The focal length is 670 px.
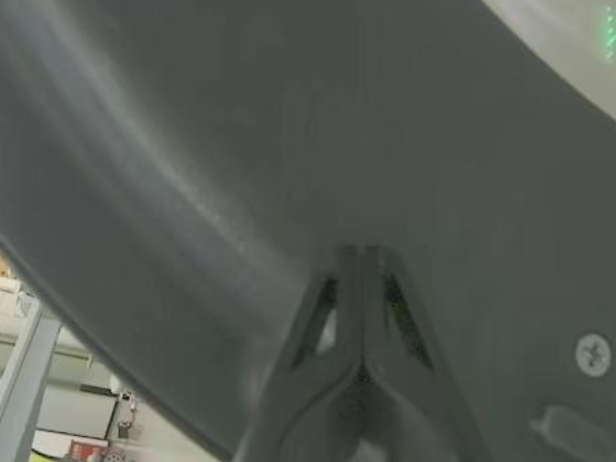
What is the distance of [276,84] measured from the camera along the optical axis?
0.120 metres

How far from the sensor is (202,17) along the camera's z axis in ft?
0.387

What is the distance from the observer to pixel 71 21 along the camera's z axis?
11.0cm

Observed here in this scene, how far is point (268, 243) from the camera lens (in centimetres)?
11.5

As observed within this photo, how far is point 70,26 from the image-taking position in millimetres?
110

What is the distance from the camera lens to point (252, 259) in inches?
4.50
